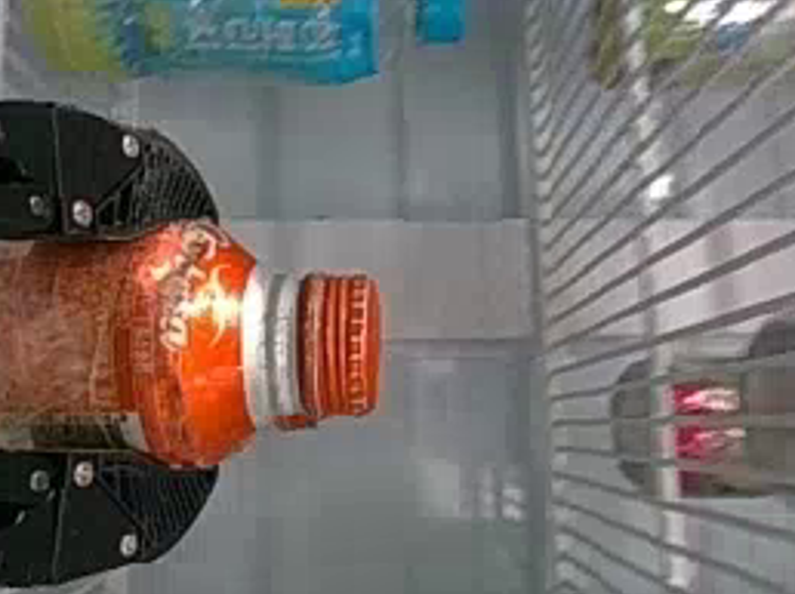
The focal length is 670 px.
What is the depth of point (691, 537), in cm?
47.0
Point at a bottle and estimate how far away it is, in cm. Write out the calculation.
Pixel: (140, 346)
Edge pixels: (124, 244), (124, 447)
Size in the image = 447 - 244 = 203 px
Physical size ~ 4.4 cm
Distance from the camera = focal length * physical size / size in the image = 670 * 4.4 / 203 = 14.5 cm
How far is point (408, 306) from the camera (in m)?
0.460
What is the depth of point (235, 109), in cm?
48.7
